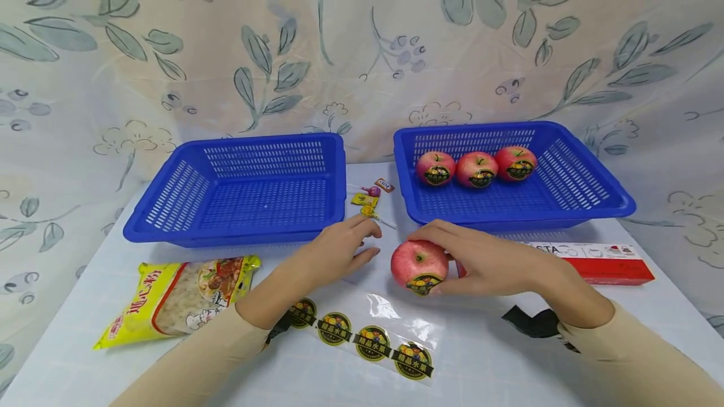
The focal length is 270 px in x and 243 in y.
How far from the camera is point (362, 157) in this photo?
25.50 inches

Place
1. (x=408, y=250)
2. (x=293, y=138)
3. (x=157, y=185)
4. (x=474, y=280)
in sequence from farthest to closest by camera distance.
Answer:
(x=293, y=138)
(x=157, y=185)
(x=408, y=250)
(x=474, y=280)

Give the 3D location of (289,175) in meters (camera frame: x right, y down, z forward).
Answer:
(-0.165, -0.074, 0.621)

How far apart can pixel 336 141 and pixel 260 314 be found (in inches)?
14.49

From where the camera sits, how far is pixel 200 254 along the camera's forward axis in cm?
50.0

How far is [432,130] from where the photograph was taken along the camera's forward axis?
1.862 ft

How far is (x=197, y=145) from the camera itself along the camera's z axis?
1.847 ft

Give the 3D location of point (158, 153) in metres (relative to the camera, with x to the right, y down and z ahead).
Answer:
(-0.434, -0.120, 0.572)

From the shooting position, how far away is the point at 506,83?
1.629 feet

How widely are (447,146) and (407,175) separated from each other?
0.612 feet

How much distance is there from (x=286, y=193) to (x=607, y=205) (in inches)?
23.19

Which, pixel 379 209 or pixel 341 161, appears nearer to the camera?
pixel 341 161

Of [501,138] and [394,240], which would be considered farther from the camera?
[501,138]

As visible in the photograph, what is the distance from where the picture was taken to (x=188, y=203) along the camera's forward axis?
1.761 ft

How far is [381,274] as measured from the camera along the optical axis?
45.5cm

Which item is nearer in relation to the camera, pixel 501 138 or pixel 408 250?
pixel 408 250

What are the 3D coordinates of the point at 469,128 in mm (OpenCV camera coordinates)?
(237, -181, 576)

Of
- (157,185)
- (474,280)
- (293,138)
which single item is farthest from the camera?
(293,138)

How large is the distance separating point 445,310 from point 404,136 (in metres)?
0.36

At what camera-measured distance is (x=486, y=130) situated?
57.8cm

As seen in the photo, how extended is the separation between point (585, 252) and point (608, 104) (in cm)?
33.7

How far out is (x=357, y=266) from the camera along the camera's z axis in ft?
1.26

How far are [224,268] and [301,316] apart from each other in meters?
0.15
